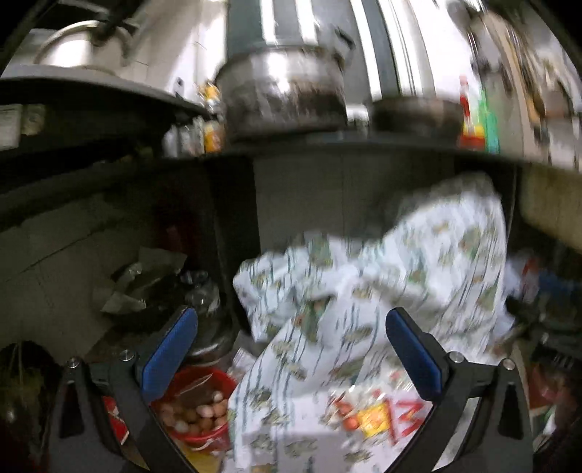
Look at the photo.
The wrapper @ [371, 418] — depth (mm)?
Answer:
~288 millimetres
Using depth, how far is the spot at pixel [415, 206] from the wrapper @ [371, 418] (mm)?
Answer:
~440 millimetres
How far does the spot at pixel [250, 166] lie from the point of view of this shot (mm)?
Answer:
~698 millimetres
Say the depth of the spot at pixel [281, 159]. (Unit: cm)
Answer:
~70.3 centimetres
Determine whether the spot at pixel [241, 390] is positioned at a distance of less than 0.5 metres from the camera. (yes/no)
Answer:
yes
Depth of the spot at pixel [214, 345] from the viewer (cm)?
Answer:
~55.1 centimetres
